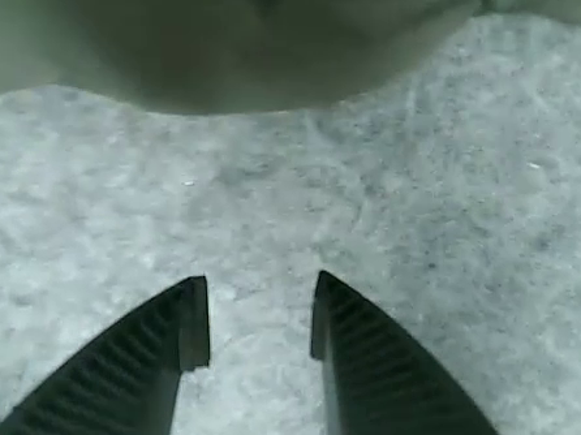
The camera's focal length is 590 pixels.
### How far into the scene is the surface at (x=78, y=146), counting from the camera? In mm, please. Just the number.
184

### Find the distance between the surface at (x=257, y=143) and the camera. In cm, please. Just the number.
19

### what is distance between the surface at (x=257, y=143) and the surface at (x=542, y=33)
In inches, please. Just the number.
4

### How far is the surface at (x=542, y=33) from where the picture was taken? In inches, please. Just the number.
7

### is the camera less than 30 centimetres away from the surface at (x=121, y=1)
yes

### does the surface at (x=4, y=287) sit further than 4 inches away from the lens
yes

